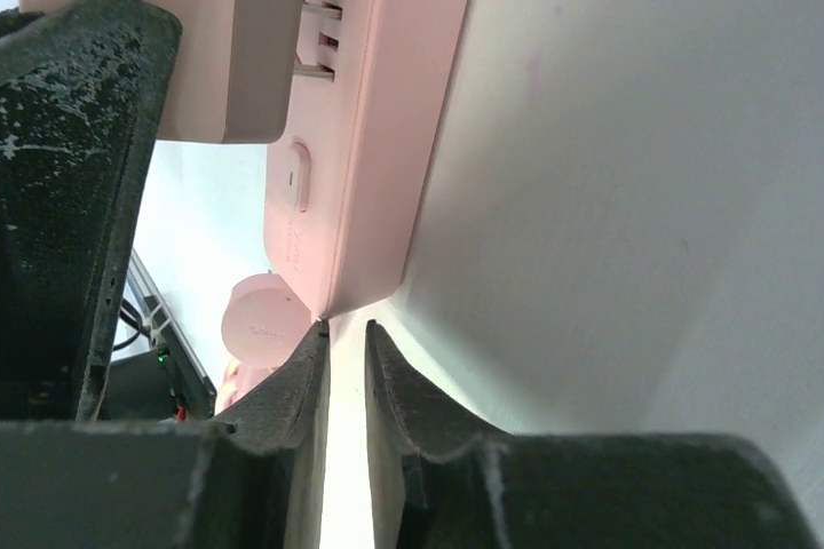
| lateral move to align with the pink power strip | 0.1 centimetres to the right |
| the pink power strip forward separation from the jaw tips along the approach axis | 1.3 centimetres |
